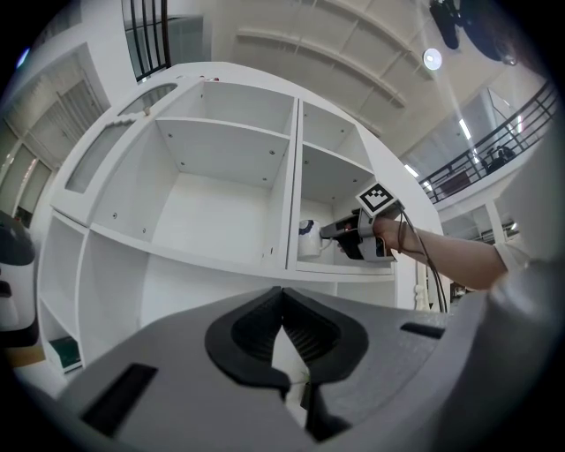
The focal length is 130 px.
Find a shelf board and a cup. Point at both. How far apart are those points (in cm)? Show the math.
Shelf board: at (338, 269), depth: about 22.8 cm
Cup: at (305, 240), depth: about 33.5 cm
Offset in the image plane: about 6.0 cm
Depth offset = 33.5 - 22.8 = 10.7 cm
Straight-line distance = sqrt(offset in the image plane^2 + depth offset^2) = sqrt(6.0^2 + 10.7^2) = 12.3 cm
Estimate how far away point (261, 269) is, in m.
0.192
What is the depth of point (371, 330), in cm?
4.3
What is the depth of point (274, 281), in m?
0.429
